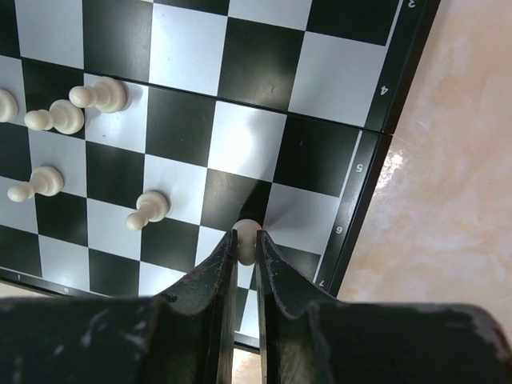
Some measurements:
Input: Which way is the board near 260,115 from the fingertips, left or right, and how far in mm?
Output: 6 mm to the right
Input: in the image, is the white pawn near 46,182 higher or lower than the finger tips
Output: Higher
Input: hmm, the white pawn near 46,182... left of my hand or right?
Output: Left
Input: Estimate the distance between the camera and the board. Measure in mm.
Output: Approximately 137 mm
